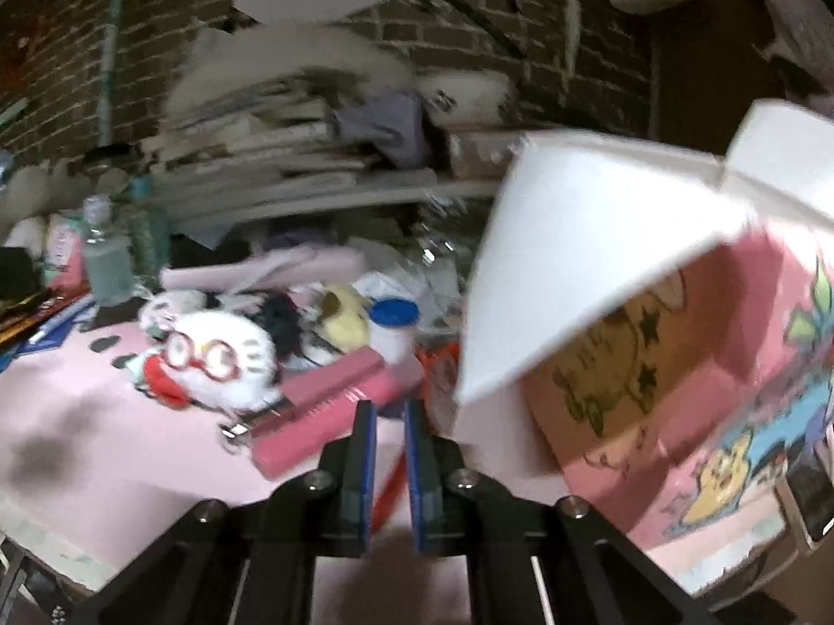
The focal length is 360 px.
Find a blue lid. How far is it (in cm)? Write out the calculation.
Pixel: (388, 312)
Endpoints: (369, 312), (419, 312)
Apparent span = 419 − 369 = 50 px
Actual span ≈ 2.8 cm
Depth = focal length × actual span ÷ apparent span = 360 × 2.8 ÷ 50 = 20.2 cm
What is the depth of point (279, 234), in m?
0.342
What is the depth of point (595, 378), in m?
0.126
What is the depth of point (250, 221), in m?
0.330
